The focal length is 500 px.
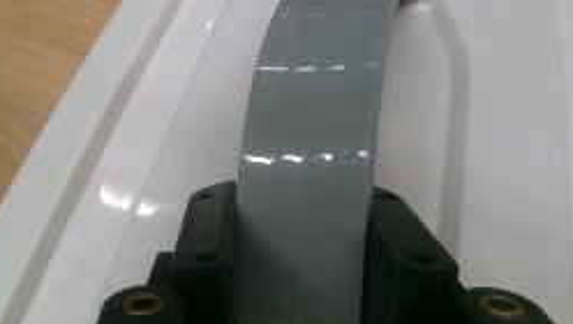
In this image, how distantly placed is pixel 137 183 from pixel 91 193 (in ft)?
0.06

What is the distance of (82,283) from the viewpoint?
165 millimetres

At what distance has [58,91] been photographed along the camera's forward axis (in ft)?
0.74

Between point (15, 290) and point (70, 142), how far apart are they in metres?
0.06

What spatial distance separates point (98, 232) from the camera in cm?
17.6

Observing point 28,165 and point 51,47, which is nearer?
point 28,165

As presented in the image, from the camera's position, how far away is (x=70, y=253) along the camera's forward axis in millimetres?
172

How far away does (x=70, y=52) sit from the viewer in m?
0.24

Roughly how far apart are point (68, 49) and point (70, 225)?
4.08 inches

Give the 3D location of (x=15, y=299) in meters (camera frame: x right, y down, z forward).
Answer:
(-0.091, 0.046, 0.158)

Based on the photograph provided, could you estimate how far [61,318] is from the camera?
6.20 inches

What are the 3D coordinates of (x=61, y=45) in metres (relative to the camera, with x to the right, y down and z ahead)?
(-0.111, -0.057, 0.242)

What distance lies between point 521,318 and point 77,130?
173 millimetres

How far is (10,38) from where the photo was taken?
24.5 cm

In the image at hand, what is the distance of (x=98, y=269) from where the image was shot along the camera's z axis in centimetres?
16.8

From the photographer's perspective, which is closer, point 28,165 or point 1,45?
point 28,165

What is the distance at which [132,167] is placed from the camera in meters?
0.19

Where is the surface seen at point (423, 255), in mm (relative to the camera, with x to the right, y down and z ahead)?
(20, 14, 75)

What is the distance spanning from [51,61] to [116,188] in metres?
0.09
